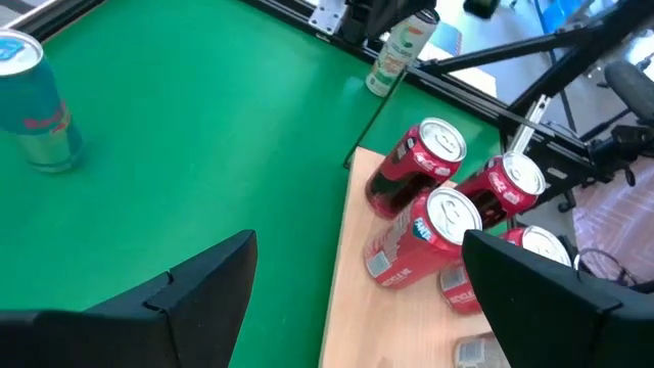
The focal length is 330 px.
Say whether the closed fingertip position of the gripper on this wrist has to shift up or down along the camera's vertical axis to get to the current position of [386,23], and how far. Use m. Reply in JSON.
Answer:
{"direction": "up", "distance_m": 0.186}

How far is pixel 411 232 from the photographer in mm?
292

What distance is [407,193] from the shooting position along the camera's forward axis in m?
0.364

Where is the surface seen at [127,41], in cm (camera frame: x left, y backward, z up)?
(29.0, -46.9, 20.9)

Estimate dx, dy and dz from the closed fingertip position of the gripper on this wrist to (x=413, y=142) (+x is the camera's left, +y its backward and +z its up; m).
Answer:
(-0.074, -0.225, 0.064)

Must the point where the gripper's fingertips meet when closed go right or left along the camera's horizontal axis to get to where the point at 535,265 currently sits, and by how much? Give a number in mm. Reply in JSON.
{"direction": "right", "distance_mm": 38}

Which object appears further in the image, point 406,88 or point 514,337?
point 406,88

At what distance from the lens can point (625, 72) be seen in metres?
1.701

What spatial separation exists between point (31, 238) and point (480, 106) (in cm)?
74.0

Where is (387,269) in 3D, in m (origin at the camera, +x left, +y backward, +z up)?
(-0.058, -0.333, -0.082)

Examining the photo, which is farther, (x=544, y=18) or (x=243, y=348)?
(x=544, y=18)

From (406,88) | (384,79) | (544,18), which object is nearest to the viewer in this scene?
(384,79)

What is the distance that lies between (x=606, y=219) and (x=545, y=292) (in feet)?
8.310

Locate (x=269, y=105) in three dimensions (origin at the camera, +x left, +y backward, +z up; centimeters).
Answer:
(9.2, -50.1, 12.3)

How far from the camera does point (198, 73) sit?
485mm

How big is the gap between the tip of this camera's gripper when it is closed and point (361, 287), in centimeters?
26.2

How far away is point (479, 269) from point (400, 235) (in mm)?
211

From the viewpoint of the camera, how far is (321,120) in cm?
52.4

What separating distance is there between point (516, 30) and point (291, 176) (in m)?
3.836

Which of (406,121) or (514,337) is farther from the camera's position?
(406,121)

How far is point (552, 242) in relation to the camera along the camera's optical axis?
31.0 cm

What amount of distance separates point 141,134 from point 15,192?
0.435ft

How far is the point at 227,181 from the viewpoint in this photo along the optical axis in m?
0.412

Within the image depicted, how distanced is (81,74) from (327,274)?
1.314ft

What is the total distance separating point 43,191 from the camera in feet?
1.094

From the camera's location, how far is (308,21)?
0.616m

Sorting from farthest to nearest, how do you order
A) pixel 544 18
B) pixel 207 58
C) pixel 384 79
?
1. pixel 544 18
2. pixel 384 79
3. pixel 207 58
